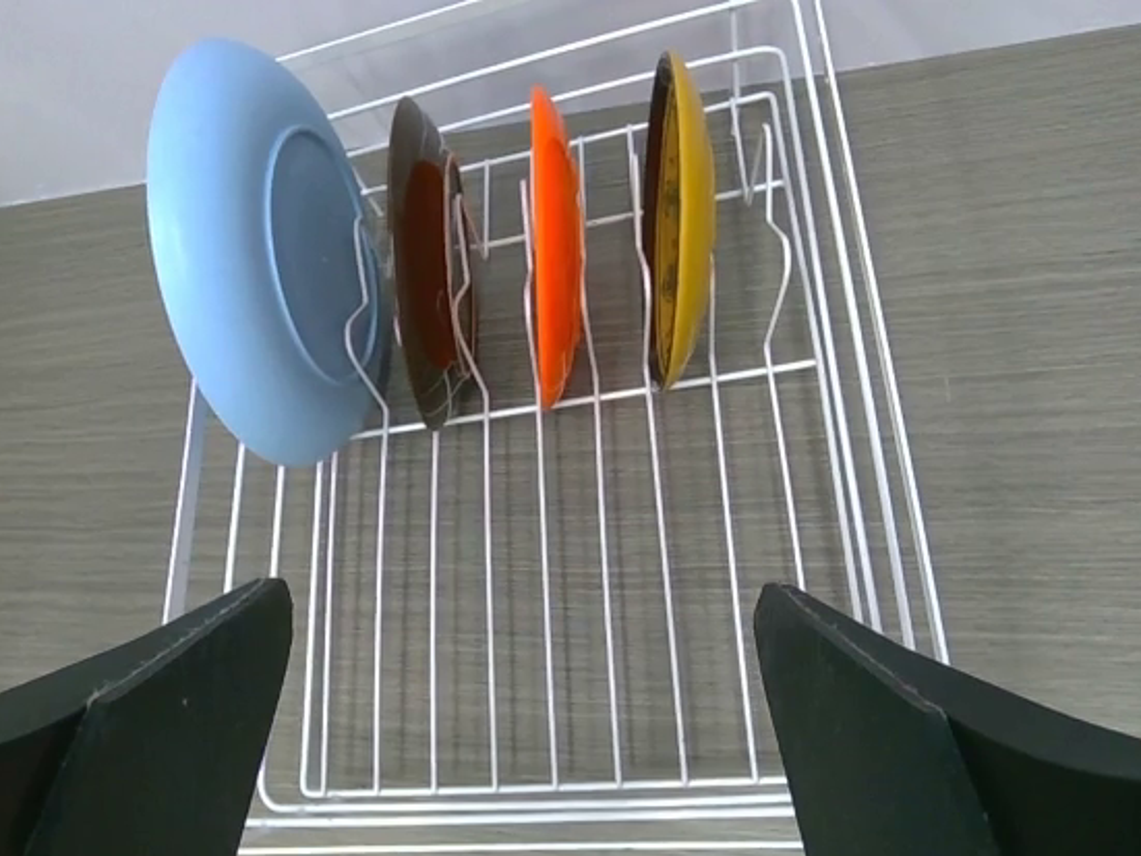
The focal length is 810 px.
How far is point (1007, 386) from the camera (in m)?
0.386
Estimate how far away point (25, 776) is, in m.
0.072
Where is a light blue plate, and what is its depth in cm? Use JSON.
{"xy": [255, 208], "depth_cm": 32.9}
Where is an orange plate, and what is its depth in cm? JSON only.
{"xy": [551, 156], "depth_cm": 32.5}
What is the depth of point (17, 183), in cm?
63.4
